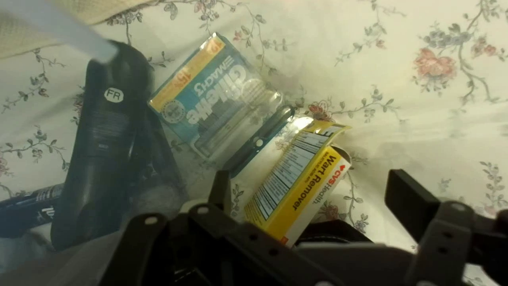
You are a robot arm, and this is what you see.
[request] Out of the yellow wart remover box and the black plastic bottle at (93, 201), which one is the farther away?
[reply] The black plastic bottle.
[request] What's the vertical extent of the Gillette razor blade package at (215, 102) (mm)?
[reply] 37 mm.
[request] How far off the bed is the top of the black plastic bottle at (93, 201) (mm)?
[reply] 55 mm.
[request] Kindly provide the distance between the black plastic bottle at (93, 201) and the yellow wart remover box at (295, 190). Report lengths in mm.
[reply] 174 mm.
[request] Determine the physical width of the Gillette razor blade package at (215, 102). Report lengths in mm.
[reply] 90 mm.
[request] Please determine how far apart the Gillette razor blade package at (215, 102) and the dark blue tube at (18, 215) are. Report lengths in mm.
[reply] 218 mm.
